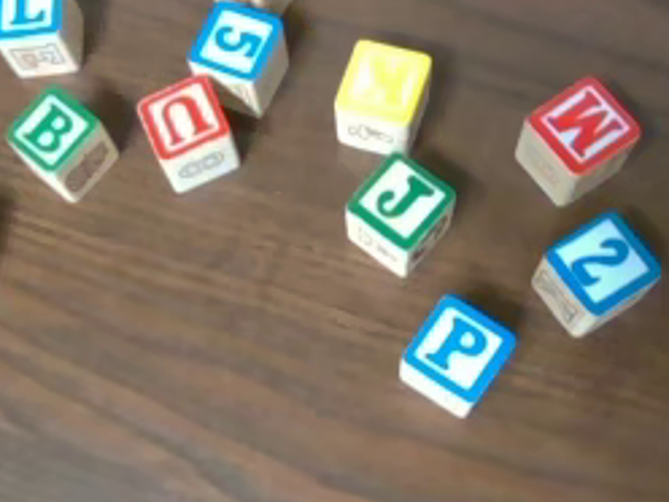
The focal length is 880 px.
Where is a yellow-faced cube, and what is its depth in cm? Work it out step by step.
Position in the image: (381, 98)
Opposite edges: (365, 148), (399, 48)
Apparent size = sqrt((399 - 365)^2 + (148 - 48)^2) = 106 px
True size: about 3.9 cm
Depth = focal length * true size / apparent size = 880 * 3.9 / 106 = 32.4 cm
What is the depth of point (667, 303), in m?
0.329
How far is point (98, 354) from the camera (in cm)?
36.4
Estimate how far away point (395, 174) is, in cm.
32.6
